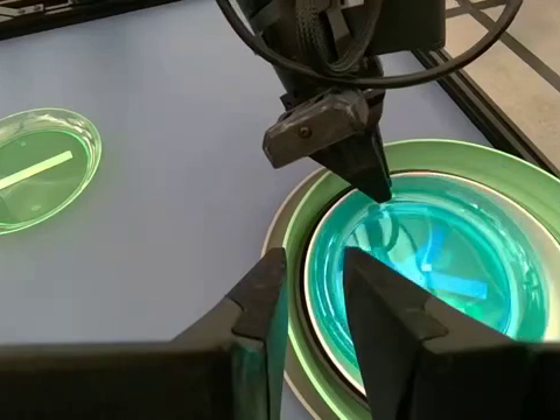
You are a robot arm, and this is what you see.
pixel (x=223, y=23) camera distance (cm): 53
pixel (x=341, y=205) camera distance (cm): 31
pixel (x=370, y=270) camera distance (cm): 9
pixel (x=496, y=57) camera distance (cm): 178
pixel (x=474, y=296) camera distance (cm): 28
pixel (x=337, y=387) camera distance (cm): 24
